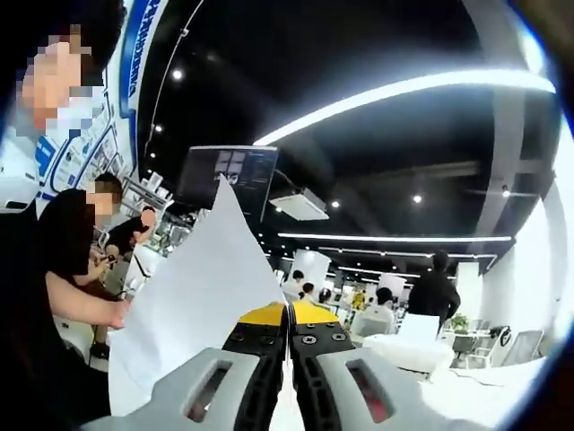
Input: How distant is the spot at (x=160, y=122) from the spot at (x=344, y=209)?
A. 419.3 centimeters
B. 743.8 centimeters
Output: A
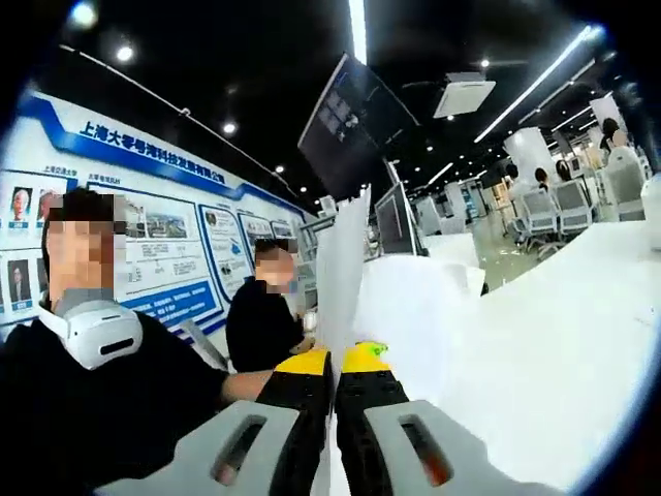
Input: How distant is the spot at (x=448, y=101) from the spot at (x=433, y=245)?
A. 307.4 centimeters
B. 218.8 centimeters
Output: B
